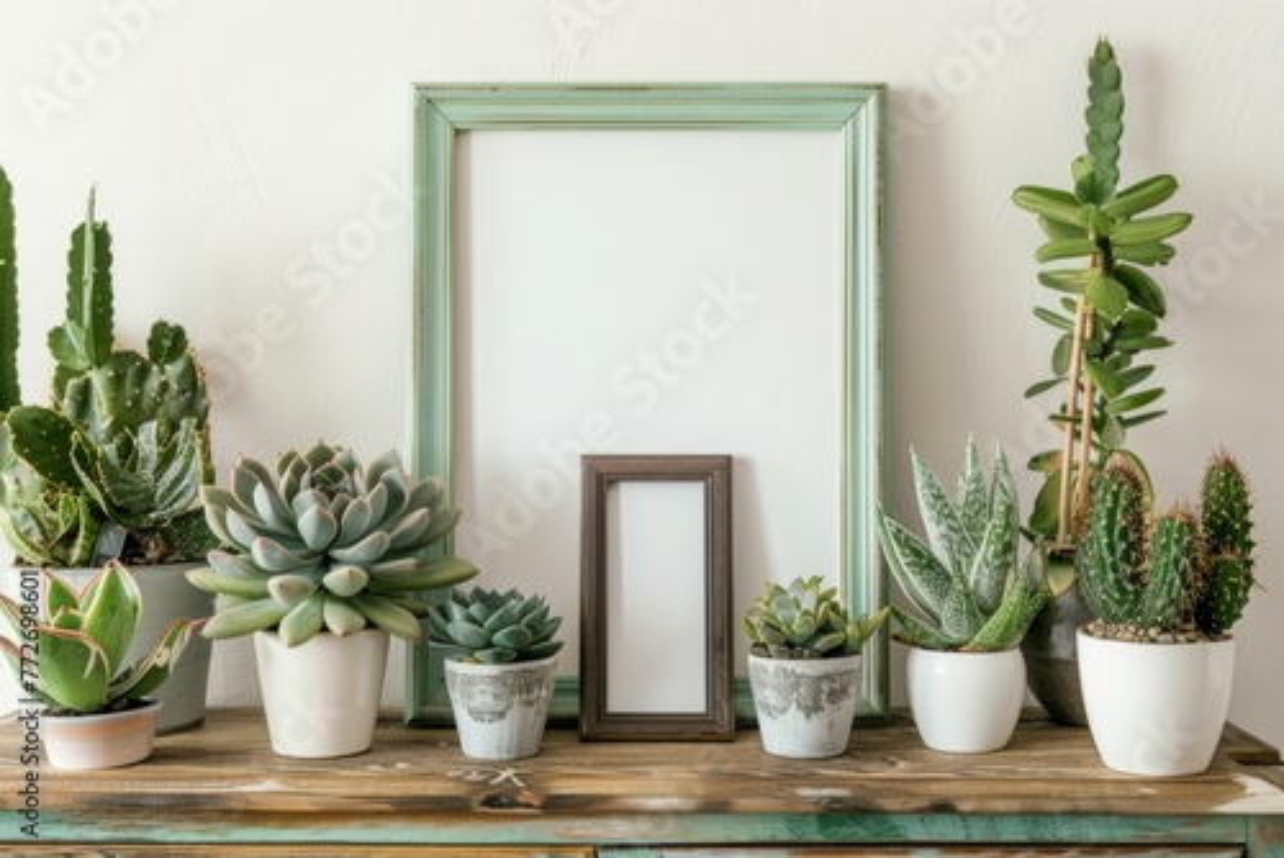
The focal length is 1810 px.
depth at the spot at pixel <502, 219> = 1.26 m.
the white ceramic pot @ <152, 628> → the green wooden picture frame @ <663, 114> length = 0.49 m.
the green wooden picture frame @ <663, 114> z distance from camera = 1.26 m.
estimated depth of the potted houseplant @ <1090, 353> = 1.22 m.
the white blank insert in small frame @ <656, 597> camera depth = 1.22 m.
the white ceramic pot @ <152, 628> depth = 1.18 m.
